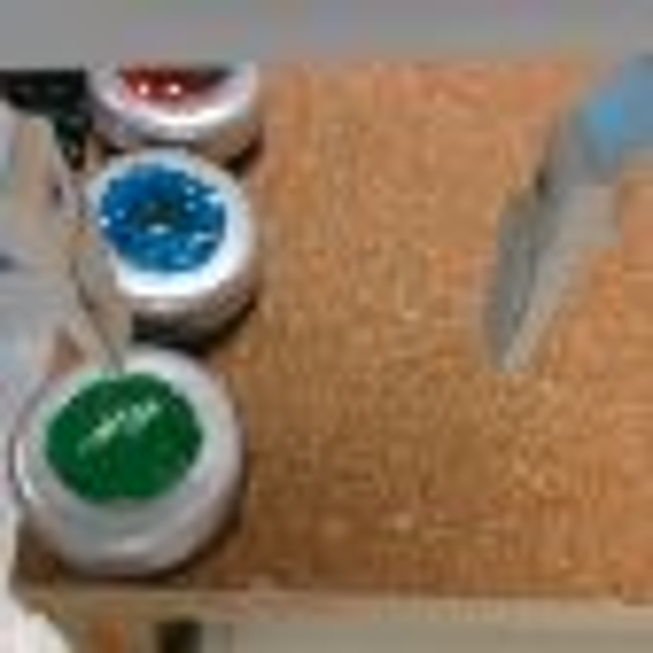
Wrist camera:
<question>i need the depth for the spot at (143, 143)
I need it in m.</question>
<answer>0.310m</answer>
<question>Need the farther of the dark red cap at (174, 89) and the green cap at (128, 439) from the camera.</question>
<answer>the dark red cap</answer>
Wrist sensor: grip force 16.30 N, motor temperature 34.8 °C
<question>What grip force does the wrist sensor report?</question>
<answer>The wrist sensor reports a grip force of 16.30 N.</answer>
<question>Check whether the distance from the camera to the spot at (462, 501) is below 0.1m. (yes/no)</question>
<answer>no</answer>
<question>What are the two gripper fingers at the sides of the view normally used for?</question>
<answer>They are used to grasp and hold objects.</answer>
<question>Depth order question: does the point at (392, 275) come after the point at (174, 221) going away from the camera? (yes/no)</question>
<answer>yes</answer>
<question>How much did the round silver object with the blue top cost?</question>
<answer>I can't tell its price from a photo.</answer>
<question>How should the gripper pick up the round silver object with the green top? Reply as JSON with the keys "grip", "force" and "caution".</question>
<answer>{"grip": "close the fingers on opposite sides of the silver rim", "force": "gentle", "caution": "avoid bumping the neighbouring round object"}</answer>
